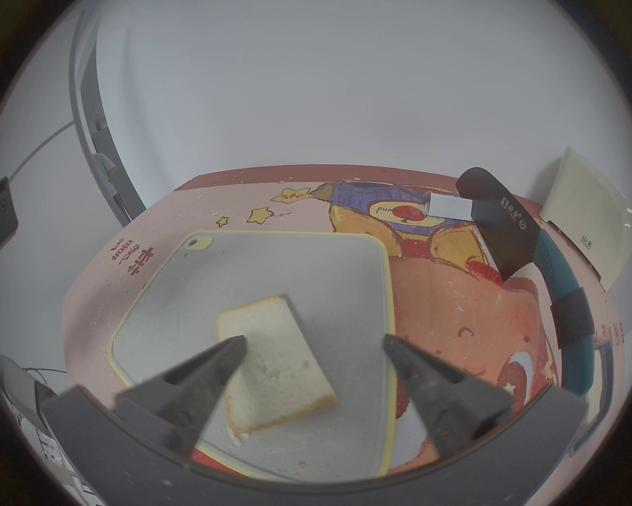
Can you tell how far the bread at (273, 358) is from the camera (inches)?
3.6 in or so.
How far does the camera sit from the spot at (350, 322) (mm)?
About 109 mm.
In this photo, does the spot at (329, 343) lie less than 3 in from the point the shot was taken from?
no
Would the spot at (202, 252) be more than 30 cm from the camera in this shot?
no
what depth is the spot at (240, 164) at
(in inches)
Around 17.5 in.
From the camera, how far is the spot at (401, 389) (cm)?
Its depth is about 7.7 cm.
